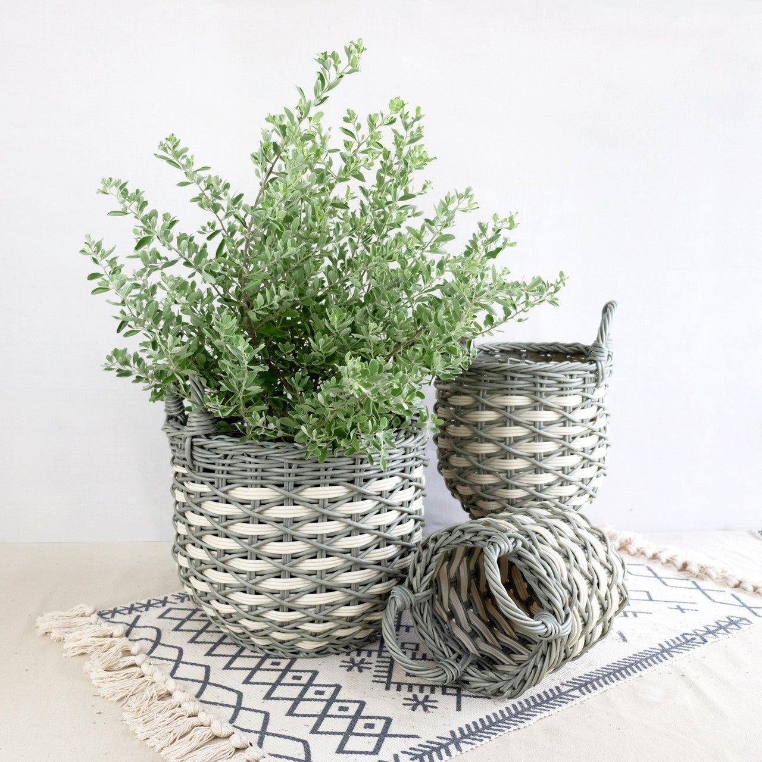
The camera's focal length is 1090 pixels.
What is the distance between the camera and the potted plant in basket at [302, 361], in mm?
Somewhere near 1461mm.
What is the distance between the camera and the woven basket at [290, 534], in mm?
Somewhere near 1412mm.
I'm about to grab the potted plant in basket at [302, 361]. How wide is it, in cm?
I'd put it at 58.1cm.
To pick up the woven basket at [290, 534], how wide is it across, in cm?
roughly 32.5cm
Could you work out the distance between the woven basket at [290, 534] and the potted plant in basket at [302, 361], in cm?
The distance is about 23.2cm.
